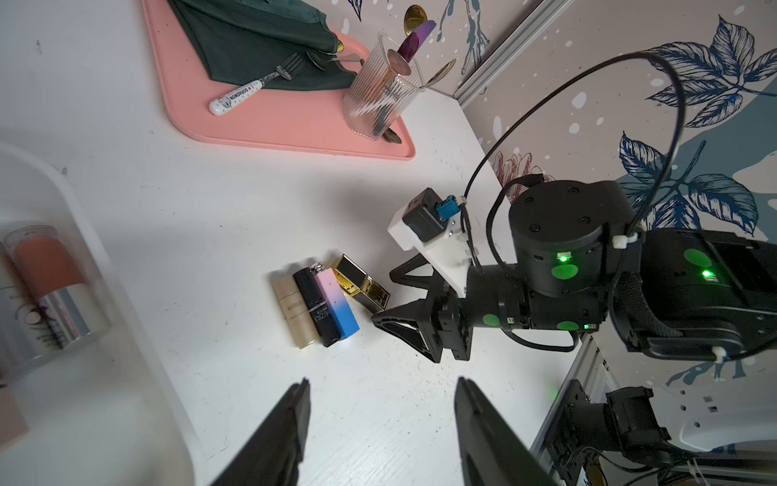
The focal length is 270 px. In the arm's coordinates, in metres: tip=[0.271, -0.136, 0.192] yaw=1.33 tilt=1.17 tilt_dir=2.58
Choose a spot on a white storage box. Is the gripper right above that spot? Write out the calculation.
White storage box: pixel (111, 432)
Going straight down, the gripper lands at: (248, 415)
Gap right in the picture ≈ -0.080 m
Gap up in the picture ≈ -0.010 m
Picture right, in the arm's axes = (cos(yaw), sin(yaw)) = (cos(1.33), sin(1.33)) = (0.238, 0.971)
Picture up, in the arm's axes = (-sin(yaw), cos(yaw)) = (-0.971, 0.238)
Move = gap right * picture right + gap up * picture up = -0.080 * (0.238, 0.971) + (-0.010) * (-0.971, 0.238) = (-0.009, -0.080) m
New position = tip + move = (0.271, -0.136) + (-0.009, -0.080) = (0.262, -0.216) m
Distance to move = sqrt((-0.009)^2 + (-0.080)^2) = 0.081 m
Lined up (within 0.02 m)? 0.081 >= 0.02, so no
